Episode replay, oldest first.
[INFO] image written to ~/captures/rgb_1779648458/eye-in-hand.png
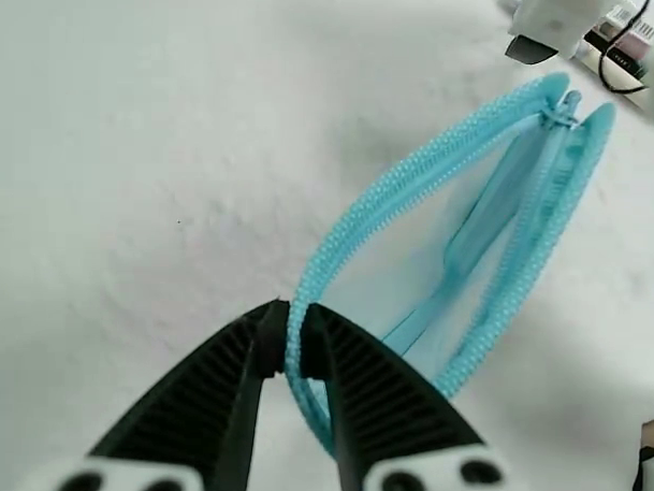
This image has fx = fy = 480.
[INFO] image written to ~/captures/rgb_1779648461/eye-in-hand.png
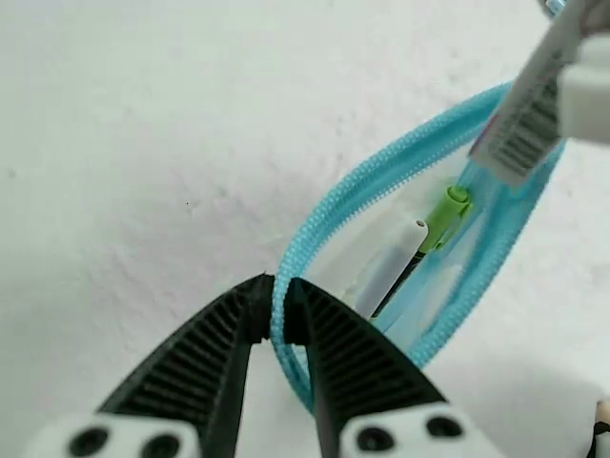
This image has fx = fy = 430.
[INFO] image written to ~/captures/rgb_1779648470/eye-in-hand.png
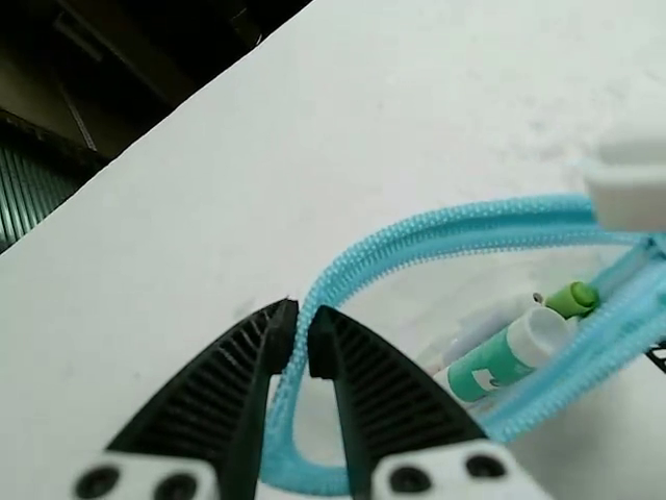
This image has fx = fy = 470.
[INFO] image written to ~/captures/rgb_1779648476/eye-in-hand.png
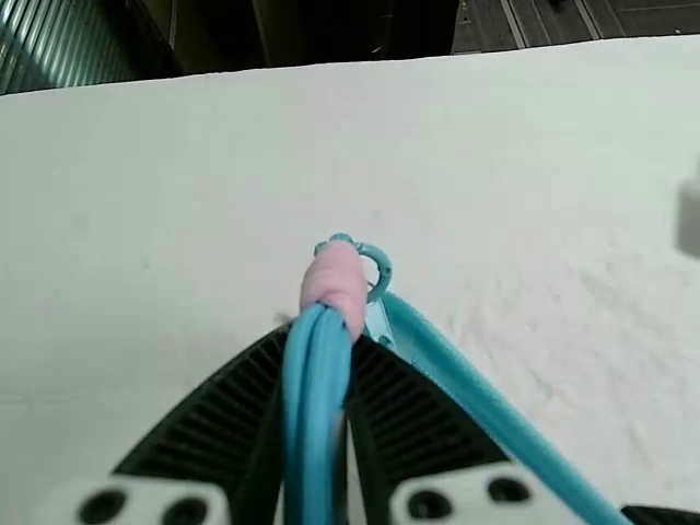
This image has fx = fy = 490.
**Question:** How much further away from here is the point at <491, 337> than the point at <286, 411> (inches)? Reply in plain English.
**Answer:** Just about 10.5 in.

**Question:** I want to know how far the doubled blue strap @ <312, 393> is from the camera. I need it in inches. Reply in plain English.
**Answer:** I'd estimate 4.1 in.

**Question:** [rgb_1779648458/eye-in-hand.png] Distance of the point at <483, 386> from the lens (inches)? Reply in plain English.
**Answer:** It's 11.7 in away.

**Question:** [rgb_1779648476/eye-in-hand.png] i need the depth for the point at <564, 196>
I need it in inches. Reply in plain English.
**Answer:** Approximately 17.0 in.

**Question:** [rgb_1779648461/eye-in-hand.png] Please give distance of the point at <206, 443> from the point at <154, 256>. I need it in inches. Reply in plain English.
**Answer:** approx 10.1 in

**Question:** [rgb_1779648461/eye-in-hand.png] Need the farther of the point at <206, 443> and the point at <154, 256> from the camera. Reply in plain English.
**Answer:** That would be the point at <154, 256>.

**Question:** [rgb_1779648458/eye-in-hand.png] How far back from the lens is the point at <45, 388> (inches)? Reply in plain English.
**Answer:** Roughly 12.3 in from the viewpoint.

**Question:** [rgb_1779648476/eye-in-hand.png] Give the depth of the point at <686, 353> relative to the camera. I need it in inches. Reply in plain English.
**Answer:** 13.9 in from the camera.

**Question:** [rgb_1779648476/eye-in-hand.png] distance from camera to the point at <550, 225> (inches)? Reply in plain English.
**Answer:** Roughly 16.4 in.

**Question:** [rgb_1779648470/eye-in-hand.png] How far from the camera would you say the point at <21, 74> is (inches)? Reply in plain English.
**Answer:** I'd estimate 54.0 in.

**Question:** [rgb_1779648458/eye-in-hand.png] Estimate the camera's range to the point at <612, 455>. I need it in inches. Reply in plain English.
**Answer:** Roughly 11.3 in.

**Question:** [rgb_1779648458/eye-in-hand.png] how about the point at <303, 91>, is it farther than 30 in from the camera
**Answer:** no

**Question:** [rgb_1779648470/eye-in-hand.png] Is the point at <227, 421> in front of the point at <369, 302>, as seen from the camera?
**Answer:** yes

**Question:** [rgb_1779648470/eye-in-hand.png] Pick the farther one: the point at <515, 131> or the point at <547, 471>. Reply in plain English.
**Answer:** The point at <515, 131> is further away.

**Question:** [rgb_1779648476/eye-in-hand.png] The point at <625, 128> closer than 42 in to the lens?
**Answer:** yes

